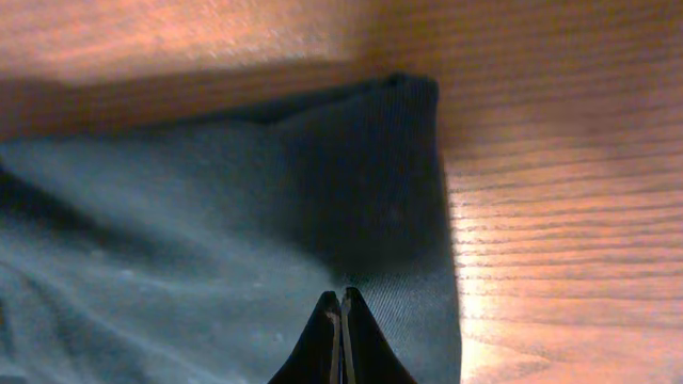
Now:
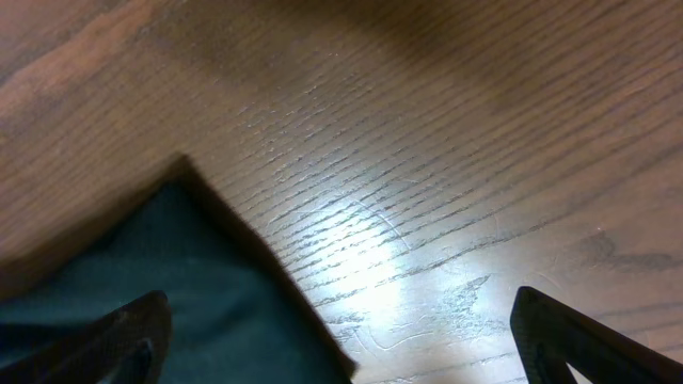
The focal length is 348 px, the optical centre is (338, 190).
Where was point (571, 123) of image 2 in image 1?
out of view
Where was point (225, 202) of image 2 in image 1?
[489, 127]
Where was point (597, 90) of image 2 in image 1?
out of view
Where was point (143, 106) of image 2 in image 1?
out of view
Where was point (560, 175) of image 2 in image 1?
out of view
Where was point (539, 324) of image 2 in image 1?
on the gripper
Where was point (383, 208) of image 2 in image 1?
out of view
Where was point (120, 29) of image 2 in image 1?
out of view
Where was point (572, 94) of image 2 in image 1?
out of view
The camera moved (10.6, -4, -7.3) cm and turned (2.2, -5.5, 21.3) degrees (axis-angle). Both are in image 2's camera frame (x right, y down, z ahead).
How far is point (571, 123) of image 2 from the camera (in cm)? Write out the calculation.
Same point in image 1: out of view, so can't triangulate
Estimated depth ≈ 14.9 cm
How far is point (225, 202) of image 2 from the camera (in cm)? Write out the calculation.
Same point in image 1: (489, 127)
Lens distortion: small
Corrected for the turn = (489, 127) rotated by (-2.2, 5.5, -21.3) degrees = (495, 80)
Shift in x = 495 - 225 = 270 px
Pixels from centre = 495 - 338 = 157 px
Depth = (focal length · move right - pixels from centre · move ahead) / shift = (348 · 10.6 - 157 · (-7.3)) / 270 = (3688.8 - (-1146.1)) / 270 = 4834.9 / 270 = 17.9 cm
